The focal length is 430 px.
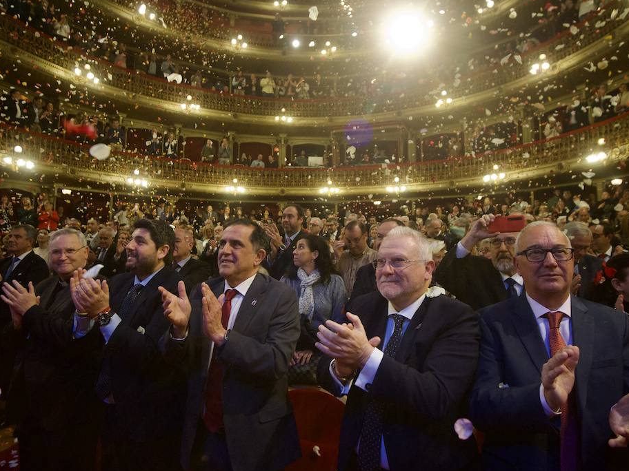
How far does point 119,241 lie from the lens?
5792mm

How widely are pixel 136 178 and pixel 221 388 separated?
1574 centimetres

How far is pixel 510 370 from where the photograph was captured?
1708 millimetres

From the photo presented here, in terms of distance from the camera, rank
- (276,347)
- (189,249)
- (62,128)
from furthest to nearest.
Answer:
(62,128) → (189,249) → (276,347)

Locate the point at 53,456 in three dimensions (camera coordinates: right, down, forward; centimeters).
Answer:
(-153, 129, 265)

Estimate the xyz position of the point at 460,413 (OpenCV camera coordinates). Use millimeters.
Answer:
(608, 735, 1803)

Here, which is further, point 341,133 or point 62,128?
point 341,133

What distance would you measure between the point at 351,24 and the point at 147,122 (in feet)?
34.9

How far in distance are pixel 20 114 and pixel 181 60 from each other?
808 cm

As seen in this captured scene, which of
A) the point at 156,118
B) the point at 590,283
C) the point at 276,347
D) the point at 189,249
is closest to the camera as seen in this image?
the point at 276,347

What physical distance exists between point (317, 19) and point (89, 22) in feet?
33.2

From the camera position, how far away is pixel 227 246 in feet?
8.03

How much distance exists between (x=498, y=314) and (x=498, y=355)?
0.59ft

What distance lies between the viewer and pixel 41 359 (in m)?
2.70

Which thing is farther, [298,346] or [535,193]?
[535,193]

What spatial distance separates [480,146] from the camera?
58.3 feet

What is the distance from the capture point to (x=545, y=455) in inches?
62.4

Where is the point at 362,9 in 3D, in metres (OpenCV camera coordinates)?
(2.36, -11.02, 20.17)

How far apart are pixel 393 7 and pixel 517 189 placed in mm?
10396

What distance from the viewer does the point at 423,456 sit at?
1700 mm

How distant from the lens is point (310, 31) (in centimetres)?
2060

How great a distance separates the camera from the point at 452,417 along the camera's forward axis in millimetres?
1767

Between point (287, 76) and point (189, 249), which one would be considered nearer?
point (189, 249)
